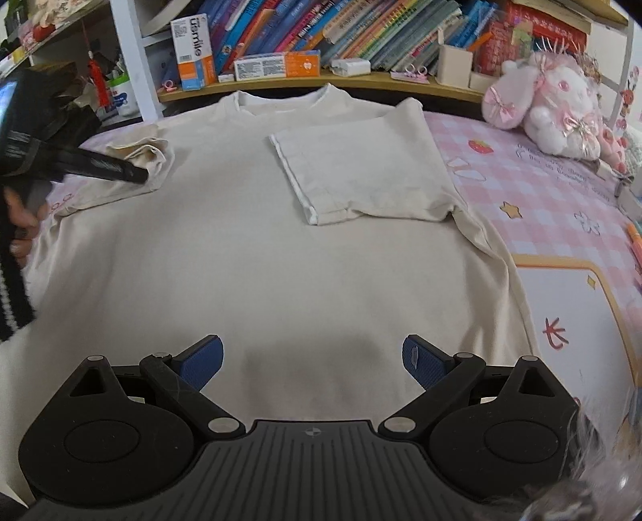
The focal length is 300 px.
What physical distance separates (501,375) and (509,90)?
0.464 meters

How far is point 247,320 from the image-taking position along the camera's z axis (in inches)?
7.24

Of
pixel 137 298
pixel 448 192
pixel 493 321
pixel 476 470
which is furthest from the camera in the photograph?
pixel 448 192

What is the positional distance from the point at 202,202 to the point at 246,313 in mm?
136

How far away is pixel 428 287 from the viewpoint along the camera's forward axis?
0.628ft

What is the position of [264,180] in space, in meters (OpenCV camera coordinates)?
(-0.045, -0.085, 0.281)

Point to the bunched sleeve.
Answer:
(137,156)

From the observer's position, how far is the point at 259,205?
0.841 feet

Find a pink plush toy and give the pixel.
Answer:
(550, 116)

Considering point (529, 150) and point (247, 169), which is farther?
point (529, 150)

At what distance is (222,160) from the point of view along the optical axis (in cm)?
31.6

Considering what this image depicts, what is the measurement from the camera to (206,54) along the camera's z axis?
406mm

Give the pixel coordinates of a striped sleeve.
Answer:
[13, 304]

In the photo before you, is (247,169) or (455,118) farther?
(455,118)

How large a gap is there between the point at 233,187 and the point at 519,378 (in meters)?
0.274

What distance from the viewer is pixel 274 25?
39.5 cm

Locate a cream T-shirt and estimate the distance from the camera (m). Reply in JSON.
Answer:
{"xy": [281, 261], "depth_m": 0.214}

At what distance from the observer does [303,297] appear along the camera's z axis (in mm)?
193

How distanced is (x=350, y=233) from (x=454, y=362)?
151 mm

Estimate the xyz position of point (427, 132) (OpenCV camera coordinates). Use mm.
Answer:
(141, -163, 314)

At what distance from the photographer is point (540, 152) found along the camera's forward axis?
334 millimetres
